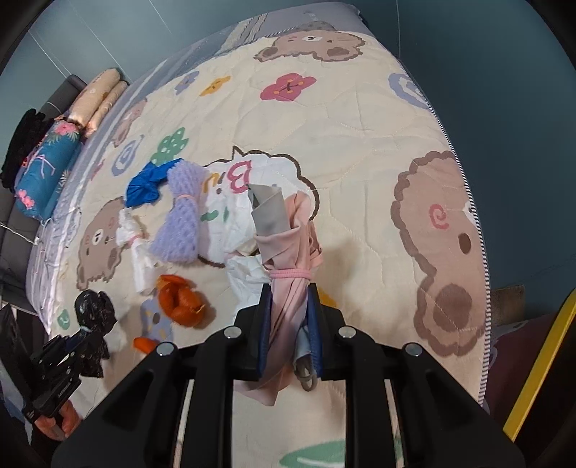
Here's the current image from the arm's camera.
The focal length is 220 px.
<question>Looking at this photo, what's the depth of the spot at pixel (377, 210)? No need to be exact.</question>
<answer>0.18 m or so.</answer>
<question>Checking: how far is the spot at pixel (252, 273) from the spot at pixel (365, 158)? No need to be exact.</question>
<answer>Close to 0.15 m.</answer>
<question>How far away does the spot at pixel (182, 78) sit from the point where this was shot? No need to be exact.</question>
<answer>It's roughly 0.44 m from the lens.</answer>
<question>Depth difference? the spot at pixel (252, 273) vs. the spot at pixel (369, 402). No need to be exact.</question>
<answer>Something like 0.09 m.</answer>
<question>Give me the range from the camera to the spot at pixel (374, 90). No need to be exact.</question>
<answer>Somewhere near 0.23 m.</answer>
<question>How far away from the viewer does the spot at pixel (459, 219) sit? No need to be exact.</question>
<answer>Close to 0.15 m.</answer>
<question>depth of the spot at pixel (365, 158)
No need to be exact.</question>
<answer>That's 0.20 m.</answer>
